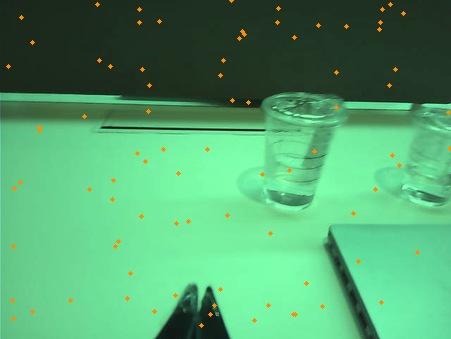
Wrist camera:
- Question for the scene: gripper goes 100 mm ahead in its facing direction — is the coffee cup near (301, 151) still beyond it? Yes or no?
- yes
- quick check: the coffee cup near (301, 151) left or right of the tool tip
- right
